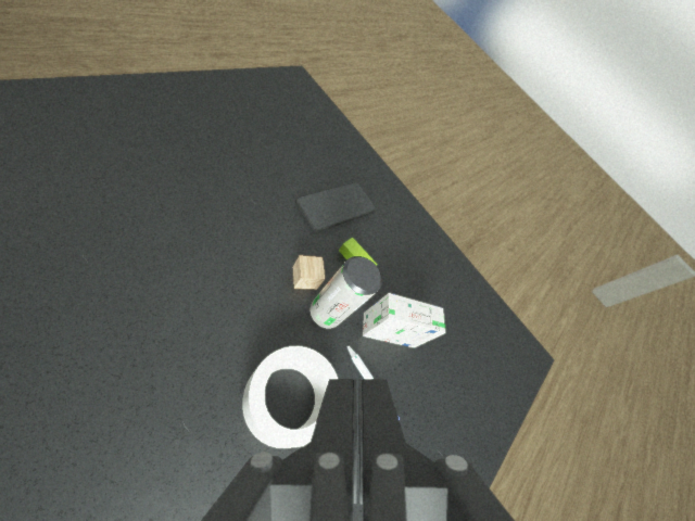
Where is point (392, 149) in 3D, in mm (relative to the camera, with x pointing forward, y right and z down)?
(2172, 305, -754)

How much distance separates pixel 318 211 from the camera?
1.886ft

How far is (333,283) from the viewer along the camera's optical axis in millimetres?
402

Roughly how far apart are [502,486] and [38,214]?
5.516ft

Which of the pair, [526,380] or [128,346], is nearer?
[128,346]

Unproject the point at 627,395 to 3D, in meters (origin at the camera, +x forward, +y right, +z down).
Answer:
(1.914, 1.671, 0.808)

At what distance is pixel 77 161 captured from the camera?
44.9 cm

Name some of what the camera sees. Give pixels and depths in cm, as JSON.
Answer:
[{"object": "phone", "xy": [335, 206], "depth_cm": 59.7}, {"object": "box", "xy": [403, 321], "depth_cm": 44.1}, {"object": "can", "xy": [345, 291], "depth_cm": 38.3}, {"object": "block", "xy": [308, 272], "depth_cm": 47.0}]

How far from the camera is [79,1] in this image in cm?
166.3

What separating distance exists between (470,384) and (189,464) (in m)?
0.422

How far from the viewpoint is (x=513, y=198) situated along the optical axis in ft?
8.279

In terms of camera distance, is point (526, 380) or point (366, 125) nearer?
point (526, 380)

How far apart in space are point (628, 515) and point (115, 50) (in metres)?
3.334

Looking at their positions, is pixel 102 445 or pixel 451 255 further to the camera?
pixel 451 255

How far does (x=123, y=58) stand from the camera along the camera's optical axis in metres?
1.597

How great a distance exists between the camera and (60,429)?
31.3cm

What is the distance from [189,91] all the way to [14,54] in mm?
1465

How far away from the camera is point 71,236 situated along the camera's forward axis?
1.310 feet
